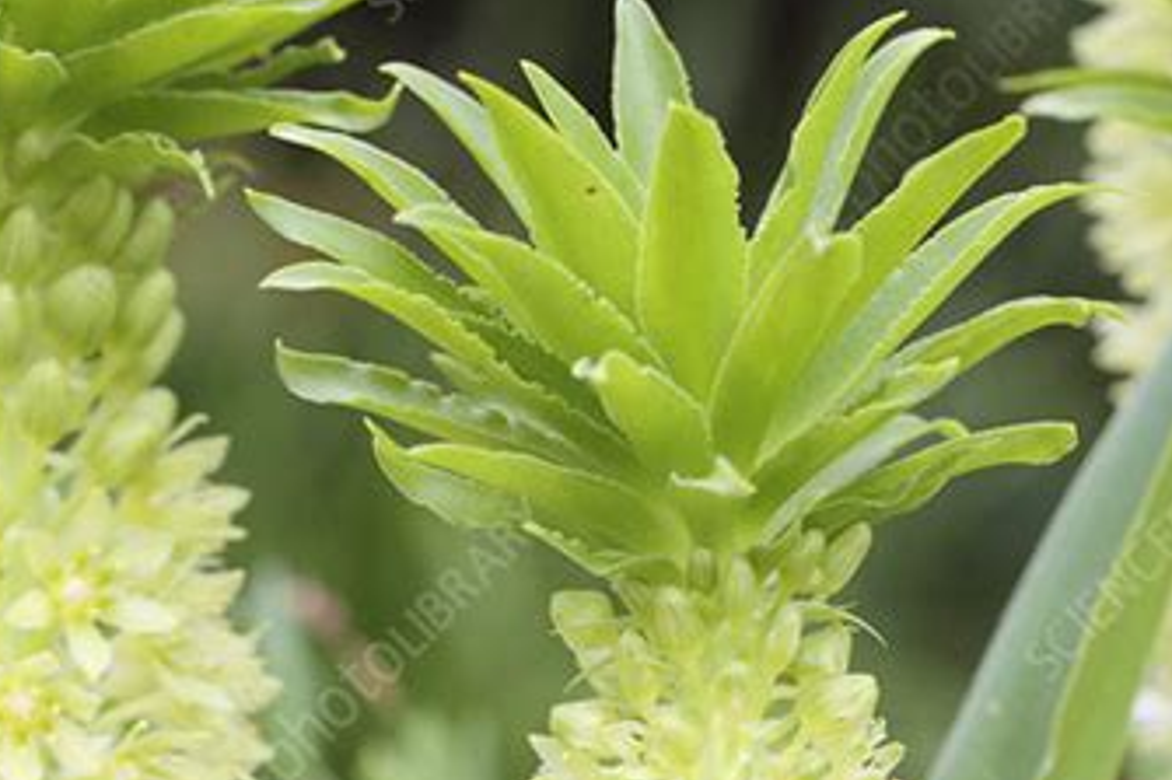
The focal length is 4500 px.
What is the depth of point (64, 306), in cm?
76.8
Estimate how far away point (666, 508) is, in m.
0.706
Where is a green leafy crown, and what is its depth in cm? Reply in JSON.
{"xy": [669, 316], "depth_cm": 68.9}
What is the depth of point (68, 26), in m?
0.752
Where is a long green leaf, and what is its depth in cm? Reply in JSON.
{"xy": [1051, 641], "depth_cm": 86.6}
